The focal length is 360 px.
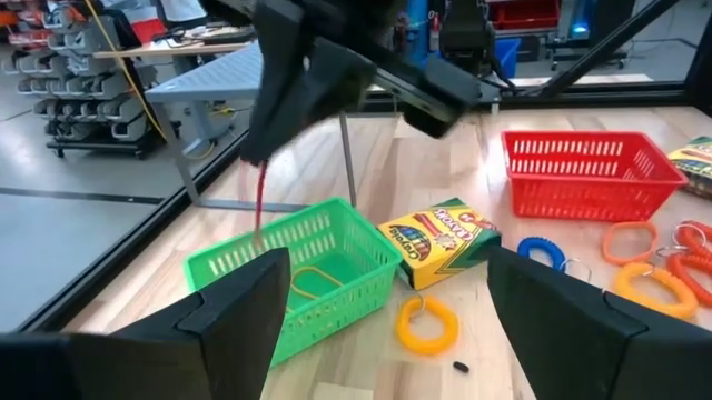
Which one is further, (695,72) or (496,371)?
(695,72)

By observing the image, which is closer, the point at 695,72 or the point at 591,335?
the point at 591,335

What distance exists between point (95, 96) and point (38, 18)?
0.53 meters

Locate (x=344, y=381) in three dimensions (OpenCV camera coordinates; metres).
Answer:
(-0.011, 0.129, 0.260)

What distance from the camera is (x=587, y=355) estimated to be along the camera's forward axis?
67 millimetres

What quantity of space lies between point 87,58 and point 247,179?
252.8 cm

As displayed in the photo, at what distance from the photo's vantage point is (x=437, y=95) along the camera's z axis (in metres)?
0.19

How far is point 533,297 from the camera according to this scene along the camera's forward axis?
83mm

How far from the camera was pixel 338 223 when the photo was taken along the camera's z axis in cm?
35.8

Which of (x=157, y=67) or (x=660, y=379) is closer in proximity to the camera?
(x=660, y=379)

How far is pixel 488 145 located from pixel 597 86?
28.4 cm

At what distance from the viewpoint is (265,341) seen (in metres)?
0.09

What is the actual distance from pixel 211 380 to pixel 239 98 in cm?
35.8

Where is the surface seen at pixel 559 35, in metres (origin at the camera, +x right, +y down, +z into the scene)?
(1.986, -1.675, 3.542)

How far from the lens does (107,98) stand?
2.44 m

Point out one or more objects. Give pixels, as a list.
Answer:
- red rubber band (259, 197)

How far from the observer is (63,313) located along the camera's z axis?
33.1 centimetres

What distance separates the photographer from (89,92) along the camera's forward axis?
7.959 ft
